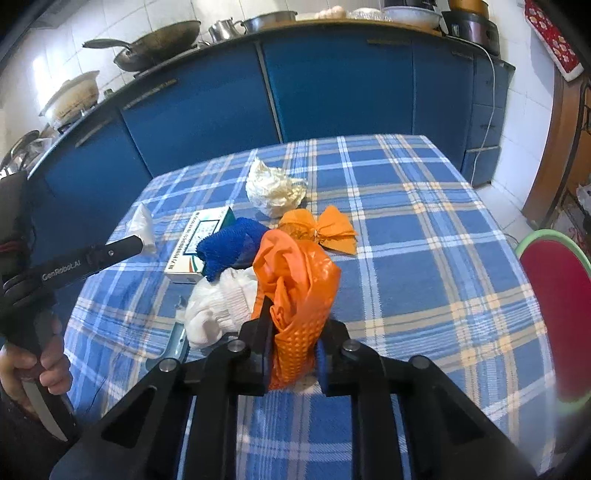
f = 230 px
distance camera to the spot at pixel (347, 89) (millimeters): 525
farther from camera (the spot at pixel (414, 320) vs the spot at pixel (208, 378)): spot at pixel (414, 320)
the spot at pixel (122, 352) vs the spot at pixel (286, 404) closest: spot at pixel (286, 404)
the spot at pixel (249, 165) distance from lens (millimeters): 368
